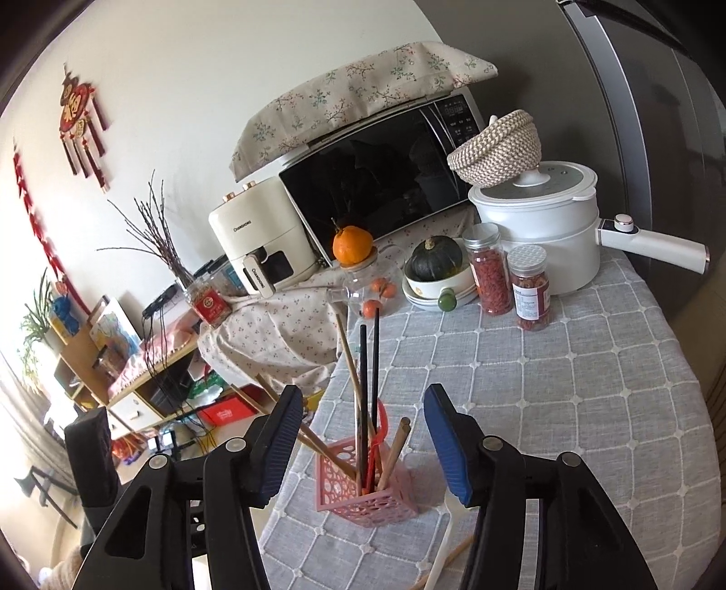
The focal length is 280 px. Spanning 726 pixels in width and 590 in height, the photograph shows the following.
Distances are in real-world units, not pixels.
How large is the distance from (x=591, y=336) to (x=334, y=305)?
1.816 ft

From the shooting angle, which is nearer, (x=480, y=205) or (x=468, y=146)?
(x=468, y=146)

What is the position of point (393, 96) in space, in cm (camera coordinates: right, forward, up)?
(5.6, 42.1, 44.0)

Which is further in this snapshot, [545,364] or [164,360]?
[164,360]

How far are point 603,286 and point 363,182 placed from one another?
0.51 meters

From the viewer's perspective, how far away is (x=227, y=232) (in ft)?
2.06

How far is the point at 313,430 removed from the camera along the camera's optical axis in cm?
43.1

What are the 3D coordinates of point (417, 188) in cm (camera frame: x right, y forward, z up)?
(11.5, 55.9, 28.7)

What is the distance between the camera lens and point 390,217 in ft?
1.94

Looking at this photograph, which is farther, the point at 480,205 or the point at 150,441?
the point at 150,441

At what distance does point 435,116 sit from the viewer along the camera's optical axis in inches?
17.83

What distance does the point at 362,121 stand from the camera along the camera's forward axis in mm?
472

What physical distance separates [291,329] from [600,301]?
2.257 ft

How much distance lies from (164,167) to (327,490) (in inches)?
43.26

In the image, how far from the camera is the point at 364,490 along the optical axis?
0.25 metres

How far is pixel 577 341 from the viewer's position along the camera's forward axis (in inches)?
12.37

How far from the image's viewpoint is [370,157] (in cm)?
51.1
